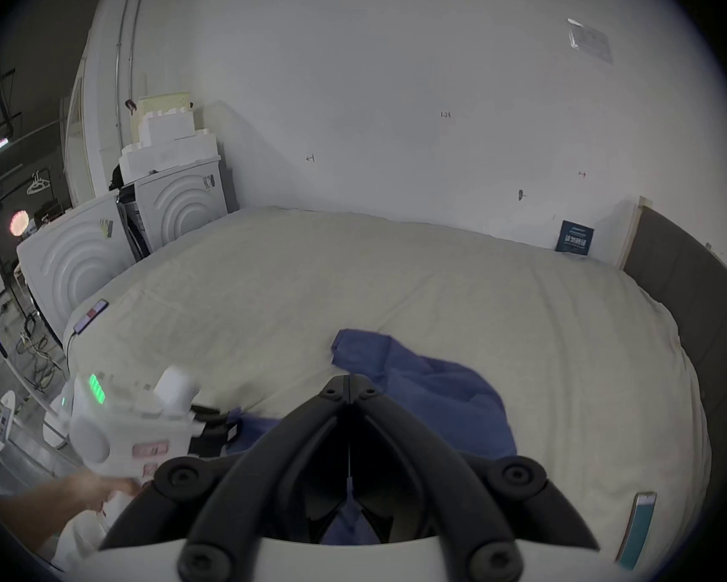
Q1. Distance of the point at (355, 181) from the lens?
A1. 104.9 centimeters

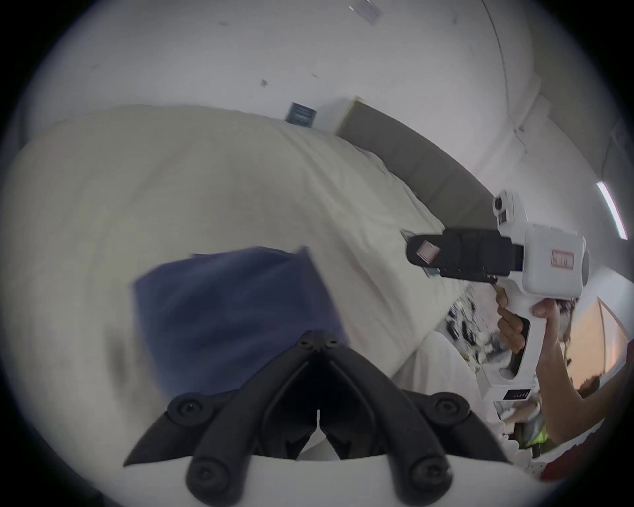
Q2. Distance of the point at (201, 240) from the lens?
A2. 21.1 centimeters

